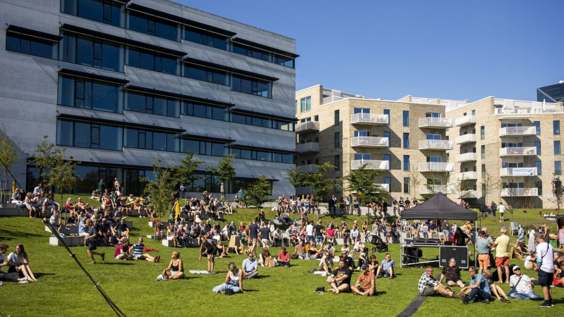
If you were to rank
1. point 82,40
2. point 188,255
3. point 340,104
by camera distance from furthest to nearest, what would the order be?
1. point 340,104
2. point 82,40
3. point 188,255

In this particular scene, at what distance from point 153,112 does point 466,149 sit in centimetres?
4670

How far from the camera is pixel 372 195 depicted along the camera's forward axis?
53156 millimetres

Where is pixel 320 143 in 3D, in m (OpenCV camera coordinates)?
(5.16, -2.06, 73.00)

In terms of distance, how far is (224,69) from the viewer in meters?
56.5

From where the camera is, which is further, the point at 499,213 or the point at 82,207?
the point at 499,213

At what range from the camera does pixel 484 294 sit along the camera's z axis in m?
15.7

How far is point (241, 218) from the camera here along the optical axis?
40969 mm

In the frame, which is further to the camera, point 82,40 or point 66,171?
point 82,40

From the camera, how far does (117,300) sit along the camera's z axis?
47.9ft

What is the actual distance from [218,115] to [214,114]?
532mm

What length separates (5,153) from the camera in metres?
35.8

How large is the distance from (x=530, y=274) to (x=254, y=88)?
140 ft

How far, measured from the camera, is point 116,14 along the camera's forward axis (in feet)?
160

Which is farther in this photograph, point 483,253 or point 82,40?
point 82,40

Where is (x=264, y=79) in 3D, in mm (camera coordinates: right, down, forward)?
(-1946, -8718, 60625)

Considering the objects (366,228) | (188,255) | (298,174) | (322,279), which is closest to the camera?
(322,279)

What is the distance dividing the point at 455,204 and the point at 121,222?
16119 millimetres

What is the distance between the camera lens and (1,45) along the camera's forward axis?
41.3 meters

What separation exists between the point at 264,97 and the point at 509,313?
4857 cm

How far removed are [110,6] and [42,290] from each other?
38.0 meters

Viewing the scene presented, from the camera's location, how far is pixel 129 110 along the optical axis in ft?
160

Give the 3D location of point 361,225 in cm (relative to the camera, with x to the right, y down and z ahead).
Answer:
(668, 567, 4631)
